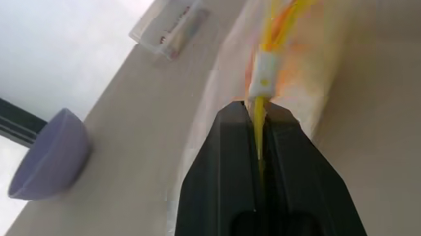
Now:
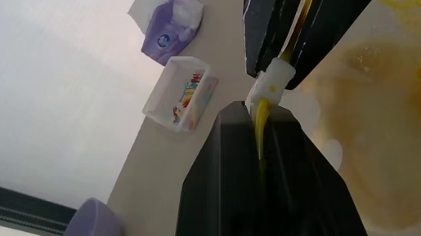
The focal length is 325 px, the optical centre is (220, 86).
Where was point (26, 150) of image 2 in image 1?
[8, 57]
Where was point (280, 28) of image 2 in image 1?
moved
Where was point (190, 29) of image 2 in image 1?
out of view
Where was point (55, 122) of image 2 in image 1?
[42, 35]
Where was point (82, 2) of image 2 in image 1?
out of view
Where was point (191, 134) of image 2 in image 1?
[172, 63]
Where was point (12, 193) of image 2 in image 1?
out of view
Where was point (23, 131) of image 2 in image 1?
[8, 37]
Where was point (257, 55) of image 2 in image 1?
moved
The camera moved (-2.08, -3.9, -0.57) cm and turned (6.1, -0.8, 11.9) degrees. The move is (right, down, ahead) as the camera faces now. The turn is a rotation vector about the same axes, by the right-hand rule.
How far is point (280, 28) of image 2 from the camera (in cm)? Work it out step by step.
Same point in image 1: it moved, so can't triangulate
Depth ≈ 7.8 cm
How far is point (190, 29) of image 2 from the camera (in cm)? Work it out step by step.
Same point in image 1: out of view, so can't triangulate
Depth ≈ 61.9 cm
